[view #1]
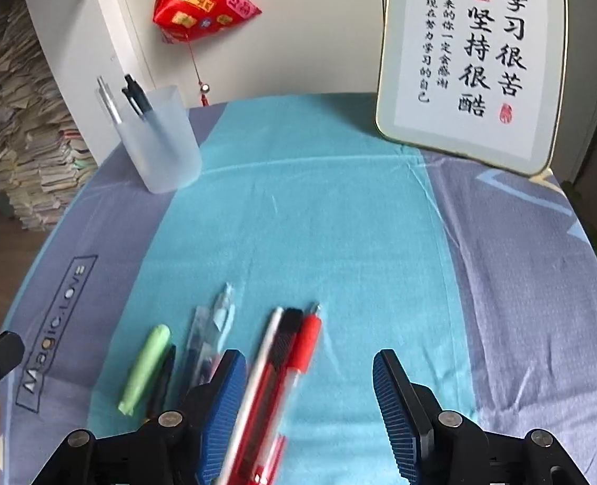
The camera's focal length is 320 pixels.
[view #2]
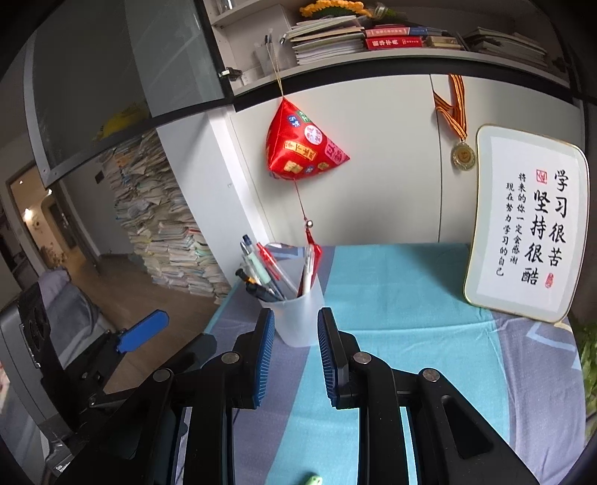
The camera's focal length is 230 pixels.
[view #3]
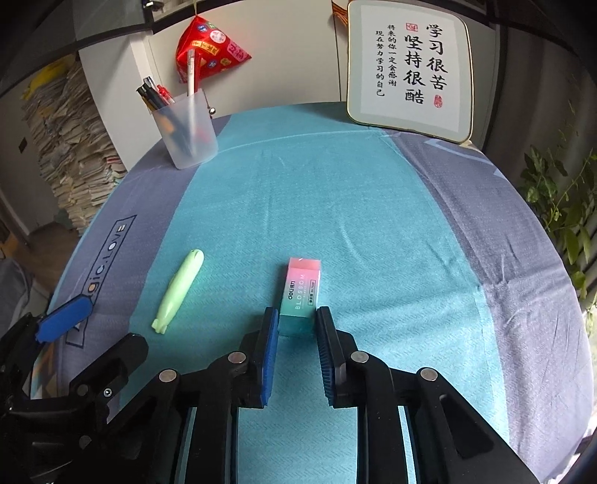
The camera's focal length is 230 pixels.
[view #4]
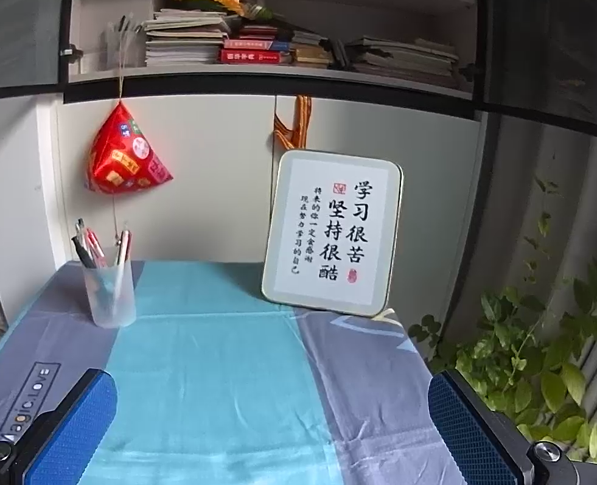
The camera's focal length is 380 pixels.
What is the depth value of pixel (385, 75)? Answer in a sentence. Pixel (385, 75) is at a depth of 88.2 centimetres.
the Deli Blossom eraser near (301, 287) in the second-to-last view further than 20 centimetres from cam No.
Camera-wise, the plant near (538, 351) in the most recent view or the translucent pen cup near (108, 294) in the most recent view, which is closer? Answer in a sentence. Looking at the plant near (538, 351) in the most recent view and the translucent pen cup near (108, 294) in the most recent view, the camera sits closer to the translucent pen cup.
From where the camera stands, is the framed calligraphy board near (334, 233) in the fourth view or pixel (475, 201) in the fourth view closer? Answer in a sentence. Out of the framed calligraphy board near (334, 233) in the fourth view and pixel (475, 201) in the fourth view, closest to the camera is the framed calligraphy board near (334, 233) in the fourth view.
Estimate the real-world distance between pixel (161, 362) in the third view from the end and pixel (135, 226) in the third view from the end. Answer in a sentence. From pixel (161, 362) in the third view from the end to pixel (135, 226) in the third view from the end it is 80.5 centimetres.
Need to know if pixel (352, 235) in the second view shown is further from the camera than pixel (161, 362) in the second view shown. No.
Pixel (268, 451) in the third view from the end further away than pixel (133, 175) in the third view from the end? No.
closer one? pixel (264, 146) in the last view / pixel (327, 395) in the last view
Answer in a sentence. Of pixel (264, 146) in the last view and pixel (327, 395) in the last view, the one in front from the camera's view is pixel (327, 395) in the last view.
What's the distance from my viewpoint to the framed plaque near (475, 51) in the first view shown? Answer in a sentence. The depth of the framed plaque near (475, 51) in the first view shown is 24.5 centimetres.
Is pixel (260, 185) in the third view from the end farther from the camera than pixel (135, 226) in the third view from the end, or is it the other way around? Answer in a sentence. Looking at pixel (260, 185) in the third view from the end and pixel (135, 226) in the third view from the end, the one further back is pixel (135, 226) in the third view from the end.
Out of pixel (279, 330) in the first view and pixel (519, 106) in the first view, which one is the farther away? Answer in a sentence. From the camera's viewpoint, the farther of pixel (279, 330) in the first view and pixel (519, 106) in the first view is pixel (519, 106) in the first view.
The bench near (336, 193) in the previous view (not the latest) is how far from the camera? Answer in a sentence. Relative to the camera, the bench near (336, 193) in the previous view (not the latest) sits at a depth of 19.3 centimetres.
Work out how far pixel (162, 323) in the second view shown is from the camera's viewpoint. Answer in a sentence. The range from the camera to pixel (162, 323) in the second view shown is 18.3 centimetres.
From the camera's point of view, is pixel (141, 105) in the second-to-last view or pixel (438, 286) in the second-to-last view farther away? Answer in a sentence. Given pixel (438, 286) in the second-to-last view and pixel (141, 105) in the second-to-last view, the farther one from the lens is pixel (141, 105) in the second-to-last view.
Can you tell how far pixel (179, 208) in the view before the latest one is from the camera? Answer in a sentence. Relative to the camera, pixel (179, 208) in the view before the latest one sits at a depth of 21.1 centimetres.
